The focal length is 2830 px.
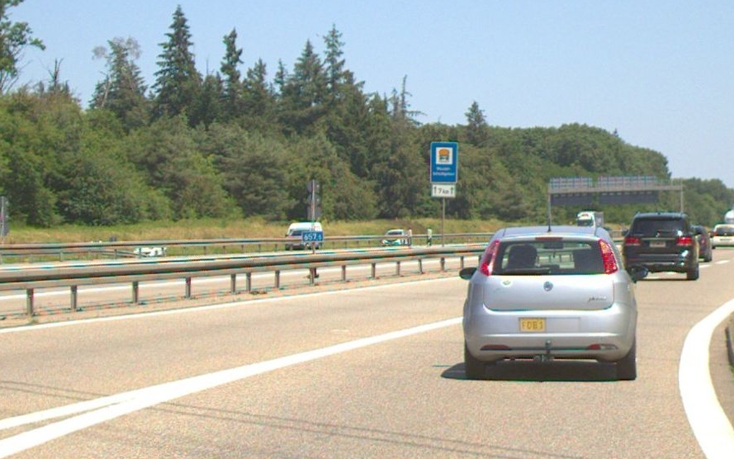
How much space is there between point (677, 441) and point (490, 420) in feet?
6.82

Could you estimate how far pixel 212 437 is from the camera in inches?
786

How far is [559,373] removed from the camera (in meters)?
28.1

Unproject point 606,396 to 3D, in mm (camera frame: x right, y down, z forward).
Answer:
(2094, 1453, 24751)

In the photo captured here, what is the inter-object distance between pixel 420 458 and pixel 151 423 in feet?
11.0

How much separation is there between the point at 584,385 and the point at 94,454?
8649 mm

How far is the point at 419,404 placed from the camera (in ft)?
76.8

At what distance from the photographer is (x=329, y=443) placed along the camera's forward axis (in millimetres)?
19386

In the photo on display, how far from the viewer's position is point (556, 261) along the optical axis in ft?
85.7

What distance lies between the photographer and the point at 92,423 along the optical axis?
68.4 ft

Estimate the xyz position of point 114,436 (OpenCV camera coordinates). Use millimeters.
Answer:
(-1765, 1438, 19800)

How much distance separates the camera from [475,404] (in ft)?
76.9

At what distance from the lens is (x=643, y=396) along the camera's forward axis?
81.2ft

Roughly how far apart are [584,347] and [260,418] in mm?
4797

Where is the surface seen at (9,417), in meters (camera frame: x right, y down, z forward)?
(-2.73, 1.43, 21.66)

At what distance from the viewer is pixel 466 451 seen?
18.7m
